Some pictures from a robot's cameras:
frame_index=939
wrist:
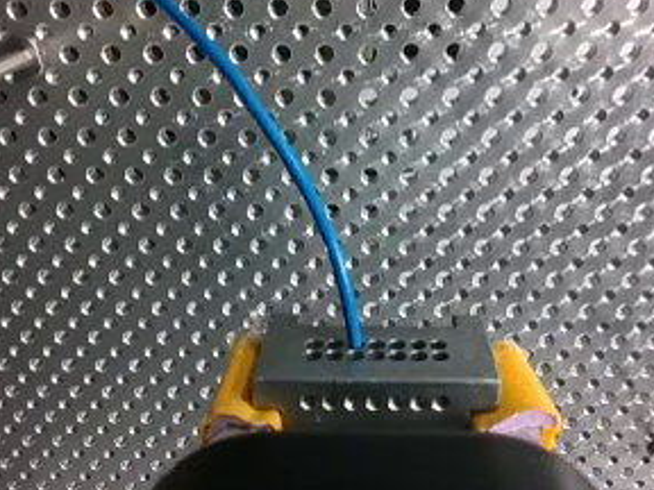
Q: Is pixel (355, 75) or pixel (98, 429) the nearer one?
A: Pixel (355, 75).
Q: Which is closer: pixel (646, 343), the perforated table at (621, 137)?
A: The perforated table at (621, 137).
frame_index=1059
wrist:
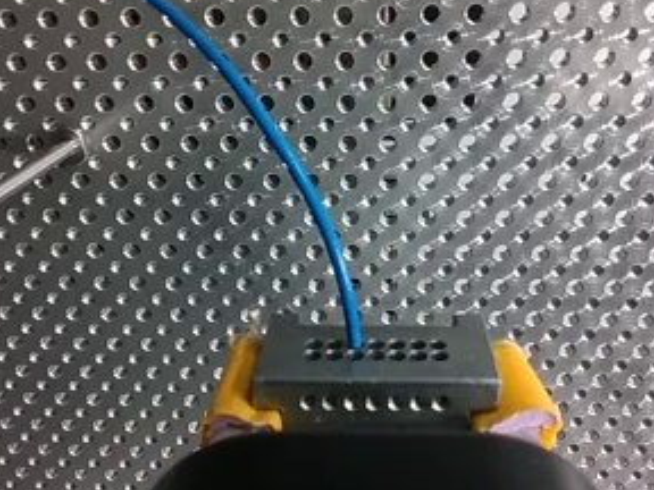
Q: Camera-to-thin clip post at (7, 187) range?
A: 0.295 m.
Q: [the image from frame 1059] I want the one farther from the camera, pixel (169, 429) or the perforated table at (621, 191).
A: Pixel (169, 429).
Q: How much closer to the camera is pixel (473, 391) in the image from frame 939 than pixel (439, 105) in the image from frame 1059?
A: 0.214 m.
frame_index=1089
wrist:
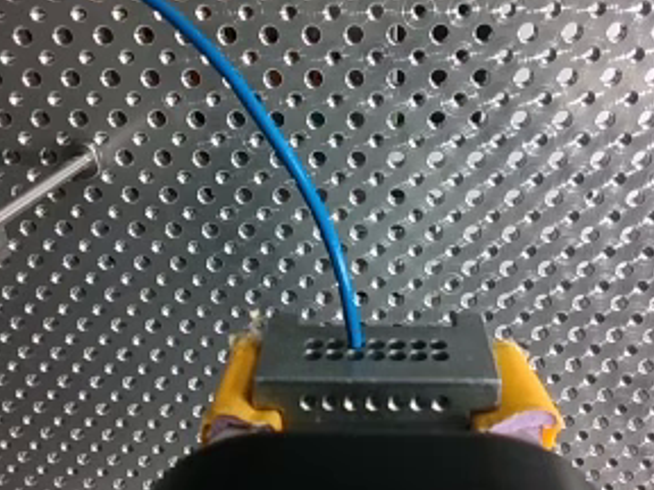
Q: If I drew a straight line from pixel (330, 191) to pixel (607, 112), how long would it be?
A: 0.141 m.
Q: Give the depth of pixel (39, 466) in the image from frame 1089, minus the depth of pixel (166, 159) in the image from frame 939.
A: 0.104 m.
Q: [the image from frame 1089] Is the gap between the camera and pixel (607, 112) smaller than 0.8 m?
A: Yes.
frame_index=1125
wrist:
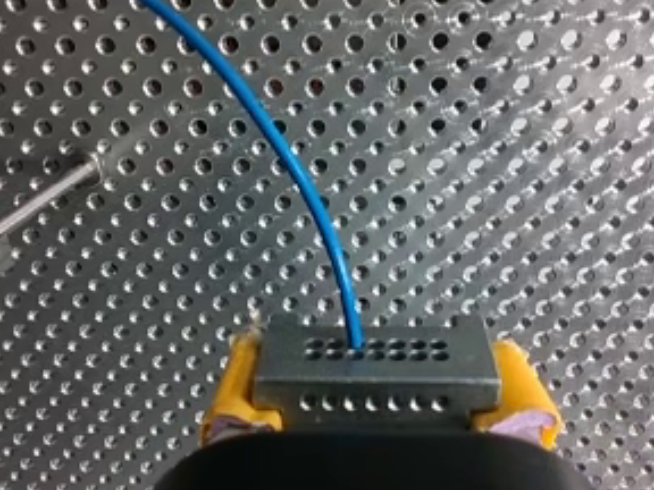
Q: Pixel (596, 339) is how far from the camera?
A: 0.371 m.
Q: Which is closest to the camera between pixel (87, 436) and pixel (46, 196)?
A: Pixel (46, 196).
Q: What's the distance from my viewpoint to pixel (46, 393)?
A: 0.429 m.
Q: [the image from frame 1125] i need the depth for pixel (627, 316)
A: 0.363 m.
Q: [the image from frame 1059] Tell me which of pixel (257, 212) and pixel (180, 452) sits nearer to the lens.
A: Pixel (257, 212).
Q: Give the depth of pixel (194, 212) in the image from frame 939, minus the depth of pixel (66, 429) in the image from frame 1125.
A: -0.078 m.
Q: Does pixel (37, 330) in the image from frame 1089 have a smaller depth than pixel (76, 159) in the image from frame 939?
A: No.
